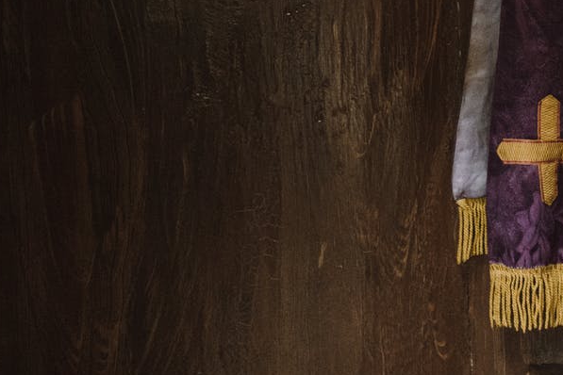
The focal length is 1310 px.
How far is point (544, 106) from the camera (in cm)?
114.6
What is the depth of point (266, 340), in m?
1.290
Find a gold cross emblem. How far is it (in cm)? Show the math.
Pixel: (546, 151)
Edge pixels: (541, 100), (552, 203)
Apparent span = √((552 - 541)² + (203 - 100)²) = 104 px
Real span ≈ 9.2 cm
Distance from the camera = focal length · real span / apparent span = 1310 · 9.2 / 104 = 115.9 cm
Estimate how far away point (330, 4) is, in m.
1.261
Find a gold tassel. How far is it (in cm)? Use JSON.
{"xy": [553, 299], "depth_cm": 116.5}
